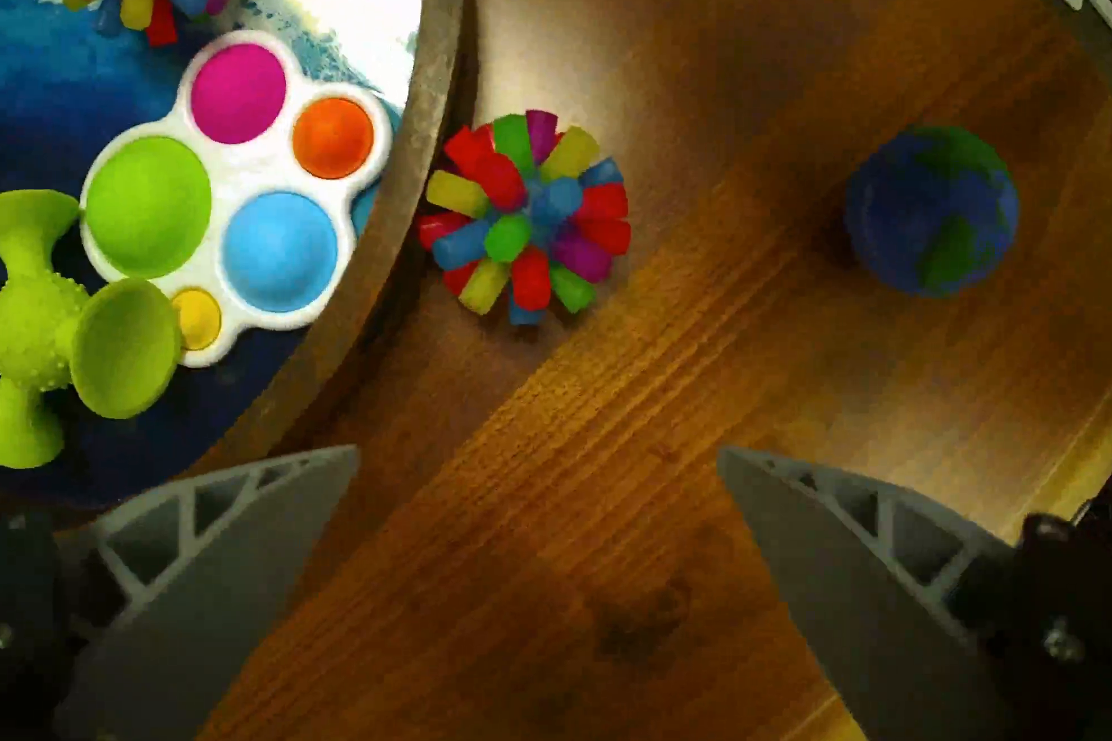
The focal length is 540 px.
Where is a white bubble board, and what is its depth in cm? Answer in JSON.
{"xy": [236, 190], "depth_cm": 21.1}
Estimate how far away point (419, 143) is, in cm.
18.2
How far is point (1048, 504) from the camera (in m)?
0.23
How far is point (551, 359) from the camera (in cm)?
23.2
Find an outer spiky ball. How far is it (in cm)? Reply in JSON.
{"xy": [525, 213], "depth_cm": 17.4}
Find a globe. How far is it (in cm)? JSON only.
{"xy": [932, 213], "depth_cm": 17.4}
